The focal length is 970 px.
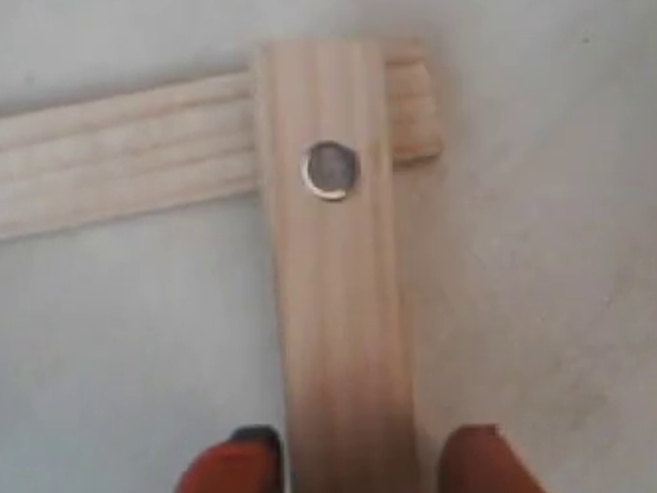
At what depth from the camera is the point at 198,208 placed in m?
0.145

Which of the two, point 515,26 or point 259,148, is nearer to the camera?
point 259,148

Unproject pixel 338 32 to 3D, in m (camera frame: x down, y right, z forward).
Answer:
(-0.033, 0.002, 0.148)

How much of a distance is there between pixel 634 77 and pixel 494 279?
0.126ft

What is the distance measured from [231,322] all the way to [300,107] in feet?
0.114

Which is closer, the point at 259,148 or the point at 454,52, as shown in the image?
the point at 259,148

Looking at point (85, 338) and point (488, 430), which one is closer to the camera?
point (488, 430)

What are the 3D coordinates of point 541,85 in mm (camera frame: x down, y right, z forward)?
(-25, 33, 149)

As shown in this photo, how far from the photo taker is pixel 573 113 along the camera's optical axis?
14.8 cm

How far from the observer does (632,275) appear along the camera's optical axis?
0.476 ft

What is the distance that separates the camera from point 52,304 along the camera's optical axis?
0.144 metres

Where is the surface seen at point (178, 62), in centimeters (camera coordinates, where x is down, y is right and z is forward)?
(-2.8, -2.3, 14.9)

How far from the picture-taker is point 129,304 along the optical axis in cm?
14.3

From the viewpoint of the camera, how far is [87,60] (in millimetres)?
149

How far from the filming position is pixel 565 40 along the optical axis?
150 mm

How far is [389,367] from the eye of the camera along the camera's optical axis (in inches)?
4.86

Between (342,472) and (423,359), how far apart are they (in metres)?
0.026

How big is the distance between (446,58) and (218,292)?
50mm

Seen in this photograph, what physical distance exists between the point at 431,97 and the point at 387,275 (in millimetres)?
32

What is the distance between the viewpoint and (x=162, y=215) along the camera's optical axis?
0.476 ft
